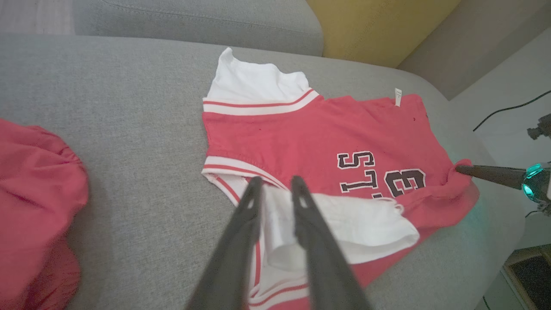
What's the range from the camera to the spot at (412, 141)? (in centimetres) 34.1 cm, roughly.
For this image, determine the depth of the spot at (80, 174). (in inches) 5.3 in or so.
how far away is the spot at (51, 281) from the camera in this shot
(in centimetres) Estimated at 10.9 cm.
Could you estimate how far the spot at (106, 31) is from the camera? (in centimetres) It's roughly 34.1 cm from the lens.
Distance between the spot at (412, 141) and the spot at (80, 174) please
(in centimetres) Roughly 41.3 cm in a straight line.
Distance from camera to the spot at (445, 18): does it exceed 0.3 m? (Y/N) Y
